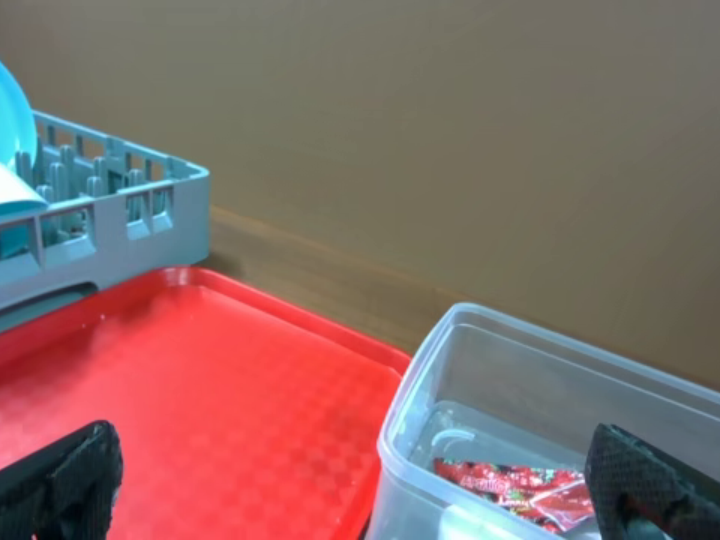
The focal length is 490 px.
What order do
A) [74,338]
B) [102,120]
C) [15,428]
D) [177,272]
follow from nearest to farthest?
1. [15,428]
2. [74,338]
3. [177,272]
4. [102,120]

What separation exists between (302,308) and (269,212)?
22.8 centimetres

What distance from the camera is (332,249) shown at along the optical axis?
26.37 inches

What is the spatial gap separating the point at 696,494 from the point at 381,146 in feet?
1.850

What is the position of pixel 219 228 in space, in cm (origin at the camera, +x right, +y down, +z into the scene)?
(-19.0, -5.6, 65.8)

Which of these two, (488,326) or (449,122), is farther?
(449,122)

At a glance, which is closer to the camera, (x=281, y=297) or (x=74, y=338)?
(x=74, y=338)

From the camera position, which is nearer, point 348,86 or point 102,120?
point 348,86

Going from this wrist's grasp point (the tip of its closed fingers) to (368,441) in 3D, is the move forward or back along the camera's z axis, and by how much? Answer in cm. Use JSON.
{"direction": "forward", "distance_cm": 26.2}

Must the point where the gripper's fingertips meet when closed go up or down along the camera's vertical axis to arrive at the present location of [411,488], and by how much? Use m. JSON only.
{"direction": "down", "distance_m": 0.058}

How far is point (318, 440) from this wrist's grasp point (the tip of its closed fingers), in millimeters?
270

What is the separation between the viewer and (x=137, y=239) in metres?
0.461

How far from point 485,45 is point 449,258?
245 millimetres

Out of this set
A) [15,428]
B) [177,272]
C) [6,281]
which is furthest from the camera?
[177,272]

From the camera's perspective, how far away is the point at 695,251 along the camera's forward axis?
1.645ft

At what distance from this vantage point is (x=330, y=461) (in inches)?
13.08

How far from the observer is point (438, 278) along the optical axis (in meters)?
0.626

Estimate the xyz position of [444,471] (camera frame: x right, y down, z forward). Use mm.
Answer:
(59, 139, 336)

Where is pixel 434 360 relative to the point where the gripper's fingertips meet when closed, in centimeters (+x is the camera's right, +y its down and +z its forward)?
(4.8, 2.2, 20.9)

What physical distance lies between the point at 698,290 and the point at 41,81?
0.989 m

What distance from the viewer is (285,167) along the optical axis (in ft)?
2.176

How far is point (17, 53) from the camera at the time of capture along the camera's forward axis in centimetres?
79.7

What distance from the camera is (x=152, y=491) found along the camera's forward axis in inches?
11.14

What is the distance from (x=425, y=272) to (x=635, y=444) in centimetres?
55.1

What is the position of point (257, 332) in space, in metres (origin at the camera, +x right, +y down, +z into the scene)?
(-0.095, 0.058, 0.452)

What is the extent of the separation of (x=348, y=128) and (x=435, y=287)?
0.229m

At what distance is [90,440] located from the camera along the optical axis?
8.4 centimetres
